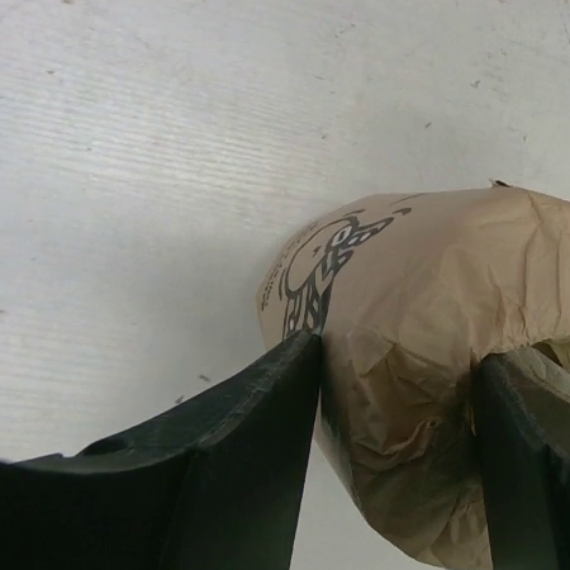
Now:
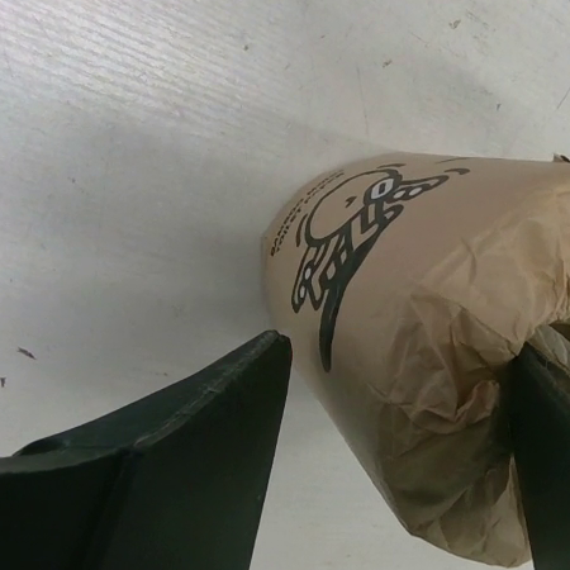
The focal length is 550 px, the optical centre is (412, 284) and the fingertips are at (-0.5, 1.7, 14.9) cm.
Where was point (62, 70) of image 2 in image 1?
[207, 178]
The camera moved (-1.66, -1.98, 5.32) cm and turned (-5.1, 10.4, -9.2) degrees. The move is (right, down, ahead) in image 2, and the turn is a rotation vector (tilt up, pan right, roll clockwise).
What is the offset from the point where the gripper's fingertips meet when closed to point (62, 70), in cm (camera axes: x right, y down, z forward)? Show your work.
Same point in image 1: (207, 178)
Lens distortion: small
Without the rotation = (207, 178) rotated by (5.1, -10.4, 9.2) degrees = (104, 70)
Parallax in x = 104 - 62 = 42 px
Pixels from centre = 104 - 412 = -308 px
Depth = (focal length · move right - pixels from centre · move ahead) / parallax = (550 · (-1.66) - (-308) · 5.32) / 42 = (-913 - (-1638.56)) / 42 = 725.56 / 42 = 17.3 cm
Right of the camera ≈ -11.2 cm
Down from the camera ≈ -6.8 cm
From the fingertips = (right, down, depth) - fingertips = (-11.2, -6.8, 17.3) - (-0.5, 1.7, 14.9) = (-10.7, -8.5, 2.4) cm
Between the fingers? no
